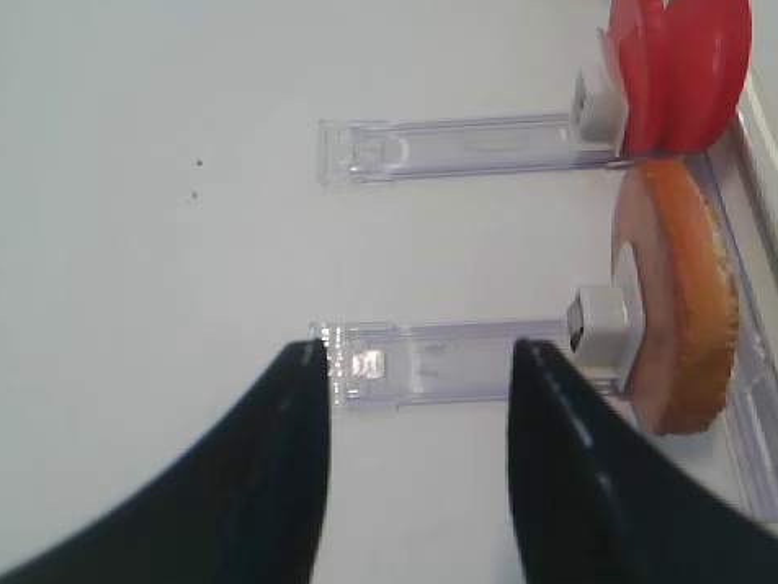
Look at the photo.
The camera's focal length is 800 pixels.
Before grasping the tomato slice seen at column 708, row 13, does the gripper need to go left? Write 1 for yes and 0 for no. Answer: 0
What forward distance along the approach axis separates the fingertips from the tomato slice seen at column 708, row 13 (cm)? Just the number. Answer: 23.3
